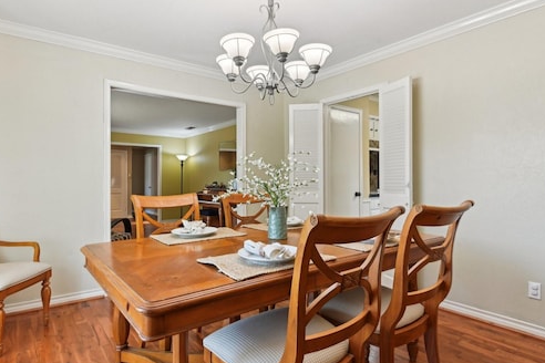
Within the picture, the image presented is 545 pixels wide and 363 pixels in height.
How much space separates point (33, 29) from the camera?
8.69ft

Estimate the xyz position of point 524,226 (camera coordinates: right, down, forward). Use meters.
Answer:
(1.78, 0.32, 2.45)

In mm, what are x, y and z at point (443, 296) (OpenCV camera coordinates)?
(810, 545, 1628)

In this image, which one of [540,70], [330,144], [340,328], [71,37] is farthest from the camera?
[330,144]

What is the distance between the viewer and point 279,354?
1.15 metres

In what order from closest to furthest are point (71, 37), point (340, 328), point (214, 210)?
point (340, 328), point (71, 37), point (214, 210)

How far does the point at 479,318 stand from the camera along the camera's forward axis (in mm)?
2664

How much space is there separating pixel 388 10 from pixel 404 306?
2.15 meters

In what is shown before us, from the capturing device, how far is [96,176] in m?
2.99

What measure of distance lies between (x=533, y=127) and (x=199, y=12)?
8.26ft

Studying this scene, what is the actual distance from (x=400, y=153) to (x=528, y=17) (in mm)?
1272

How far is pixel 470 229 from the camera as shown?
8.91 ft

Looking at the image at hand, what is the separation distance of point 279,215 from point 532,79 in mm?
2060

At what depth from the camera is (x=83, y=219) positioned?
9.58ft

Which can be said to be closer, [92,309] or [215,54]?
[92,309]

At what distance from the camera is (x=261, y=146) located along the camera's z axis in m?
4.09

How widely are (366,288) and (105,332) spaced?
1.99 meters

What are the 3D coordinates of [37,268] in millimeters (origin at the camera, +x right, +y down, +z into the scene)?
(-1660, 613, 2282)

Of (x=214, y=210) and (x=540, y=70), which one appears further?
(x=214, y=210)

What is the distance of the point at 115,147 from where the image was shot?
820 cm

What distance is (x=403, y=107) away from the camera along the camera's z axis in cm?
297

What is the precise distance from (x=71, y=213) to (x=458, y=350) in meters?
3.12

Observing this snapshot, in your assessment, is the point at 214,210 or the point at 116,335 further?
the point at 214,210
